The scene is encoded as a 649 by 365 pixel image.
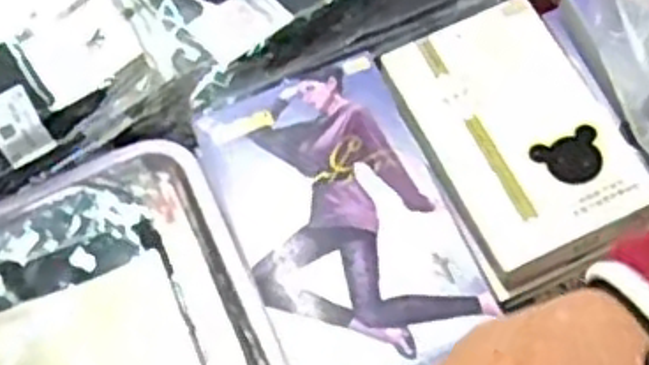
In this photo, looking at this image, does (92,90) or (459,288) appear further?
(92,90)

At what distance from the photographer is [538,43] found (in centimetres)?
79.8

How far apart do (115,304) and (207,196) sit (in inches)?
4.27

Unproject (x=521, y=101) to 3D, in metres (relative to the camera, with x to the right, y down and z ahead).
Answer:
(0.156, -0.065, 0.771)

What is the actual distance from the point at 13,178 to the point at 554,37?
0.455 meters

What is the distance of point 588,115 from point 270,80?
25.6 cm

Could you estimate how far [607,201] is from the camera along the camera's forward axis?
719 millimetres

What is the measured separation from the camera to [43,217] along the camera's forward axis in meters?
0.808

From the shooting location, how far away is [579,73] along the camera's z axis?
2.557ft

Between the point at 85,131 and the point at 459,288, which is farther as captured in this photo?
the point at 85,131

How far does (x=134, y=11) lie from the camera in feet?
2.727

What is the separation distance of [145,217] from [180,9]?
0.173 metres

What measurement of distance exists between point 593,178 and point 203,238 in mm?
308

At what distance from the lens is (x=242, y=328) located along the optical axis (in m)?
0.755

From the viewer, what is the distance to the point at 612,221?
71.0 centimetres

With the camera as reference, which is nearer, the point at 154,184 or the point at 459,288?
the point at 459,288

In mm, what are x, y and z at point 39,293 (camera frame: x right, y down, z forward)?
(-213, 84, 779)

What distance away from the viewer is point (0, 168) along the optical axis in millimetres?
803

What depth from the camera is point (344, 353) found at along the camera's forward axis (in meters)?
0.705

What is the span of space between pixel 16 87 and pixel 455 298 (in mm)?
381

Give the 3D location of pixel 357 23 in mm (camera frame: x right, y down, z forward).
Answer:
(28, -132, 823)
